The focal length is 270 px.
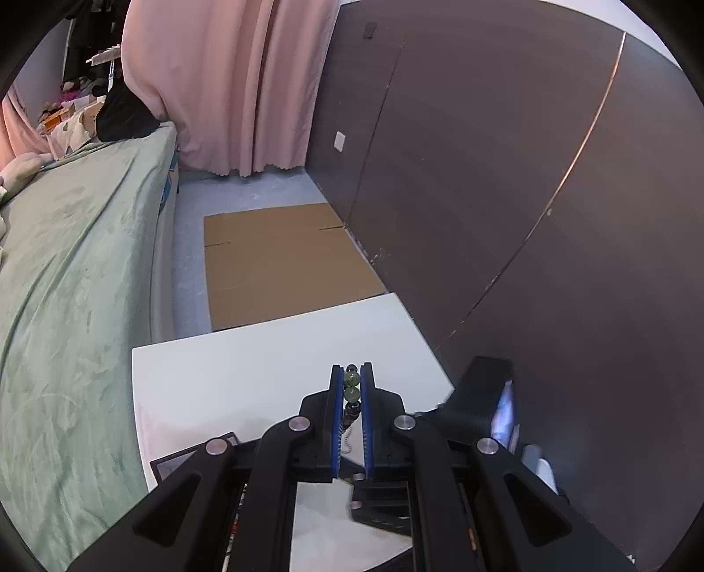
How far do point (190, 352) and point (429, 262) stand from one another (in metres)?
0.75

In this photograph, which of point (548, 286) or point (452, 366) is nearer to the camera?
point (548, 286)

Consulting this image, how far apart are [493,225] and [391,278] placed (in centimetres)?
52.3

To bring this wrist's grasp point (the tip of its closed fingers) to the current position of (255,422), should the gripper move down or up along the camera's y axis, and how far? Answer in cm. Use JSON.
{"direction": "down", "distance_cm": 11.3}

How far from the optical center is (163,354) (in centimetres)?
30.9

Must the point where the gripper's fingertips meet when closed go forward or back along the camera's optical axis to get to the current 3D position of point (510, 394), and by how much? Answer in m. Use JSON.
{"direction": "forward", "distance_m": 0.021}

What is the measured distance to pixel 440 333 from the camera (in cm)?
88.3

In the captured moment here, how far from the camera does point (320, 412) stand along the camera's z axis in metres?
0.09

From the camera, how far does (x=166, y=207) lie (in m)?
0.79

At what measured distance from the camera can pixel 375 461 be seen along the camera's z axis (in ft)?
0.22

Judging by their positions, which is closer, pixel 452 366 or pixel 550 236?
pixel 550 236

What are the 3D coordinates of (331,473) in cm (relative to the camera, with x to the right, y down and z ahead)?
(-0.6, 5.0, 6.8)

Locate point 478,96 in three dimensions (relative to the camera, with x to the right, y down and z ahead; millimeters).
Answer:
(341, -554, 511)

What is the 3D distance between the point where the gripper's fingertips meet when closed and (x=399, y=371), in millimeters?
272

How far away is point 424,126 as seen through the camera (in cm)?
72.0

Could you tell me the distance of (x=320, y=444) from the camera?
76 mm

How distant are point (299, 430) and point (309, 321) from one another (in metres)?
0.33

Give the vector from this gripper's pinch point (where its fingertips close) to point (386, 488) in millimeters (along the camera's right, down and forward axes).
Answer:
(24, 94, 22)

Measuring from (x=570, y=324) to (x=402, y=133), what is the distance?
0.80 metres

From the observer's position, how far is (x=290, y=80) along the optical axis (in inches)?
42.04

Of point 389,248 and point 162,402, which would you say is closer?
point 162,402

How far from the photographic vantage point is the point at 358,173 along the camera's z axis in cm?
112.9

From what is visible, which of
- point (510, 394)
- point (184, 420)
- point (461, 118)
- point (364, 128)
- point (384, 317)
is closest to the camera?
point (510, 394)

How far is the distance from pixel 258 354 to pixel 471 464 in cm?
33.3

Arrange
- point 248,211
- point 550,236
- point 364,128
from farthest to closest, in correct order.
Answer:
point 248,211, point 364,128, point 550,236

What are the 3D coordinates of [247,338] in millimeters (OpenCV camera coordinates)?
(-150, 52, 364)

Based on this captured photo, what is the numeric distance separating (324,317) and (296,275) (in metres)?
0.69
